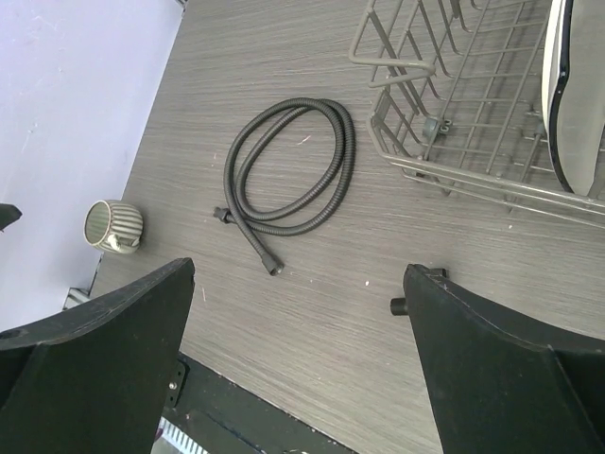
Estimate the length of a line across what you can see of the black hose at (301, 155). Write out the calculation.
Actual size ≈ 23.0 cm
Opposite edges: (238, 226), (344, 108)
Size in the image = √((344 − 238)² + (226 − 108)²) = 159 px
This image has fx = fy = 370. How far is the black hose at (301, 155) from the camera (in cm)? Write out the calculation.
Distance from the camera = focal length × actual size / size in the image = 370 × 23.0 / 159 = 53.5 cm
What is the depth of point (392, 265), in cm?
44.7
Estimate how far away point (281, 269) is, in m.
0.528
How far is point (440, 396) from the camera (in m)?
0.109
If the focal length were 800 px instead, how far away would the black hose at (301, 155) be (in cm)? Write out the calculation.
Distance from the camera = focal length × actual size / size in the image = 800 × 23.0 / 159 = 115.7 cm
